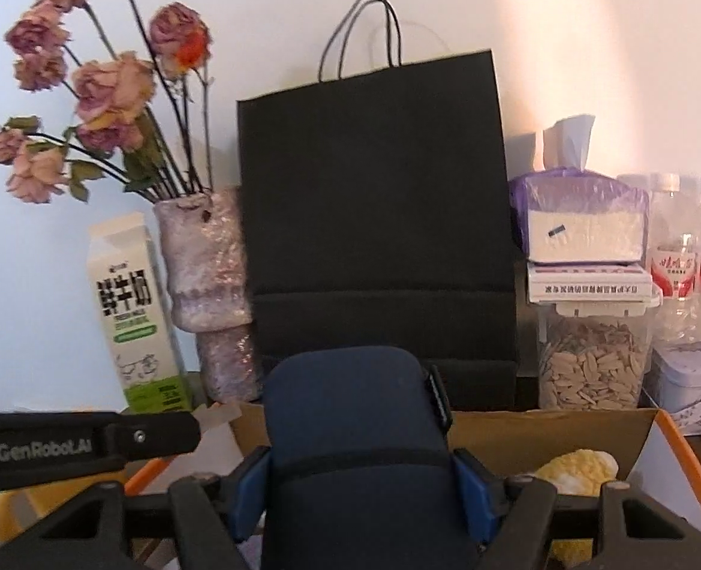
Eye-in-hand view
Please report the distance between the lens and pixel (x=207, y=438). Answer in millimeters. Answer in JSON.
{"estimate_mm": 309}

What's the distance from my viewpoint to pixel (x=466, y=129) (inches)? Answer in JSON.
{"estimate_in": 13.2}

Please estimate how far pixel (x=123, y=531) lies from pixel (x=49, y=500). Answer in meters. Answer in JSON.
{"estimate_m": 0.302}

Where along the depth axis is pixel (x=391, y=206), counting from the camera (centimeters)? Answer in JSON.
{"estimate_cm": 38.0}

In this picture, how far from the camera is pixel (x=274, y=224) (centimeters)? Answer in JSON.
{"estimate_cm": 42.6}

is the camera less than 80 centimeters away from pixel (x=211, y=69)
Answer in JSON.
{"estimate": true}

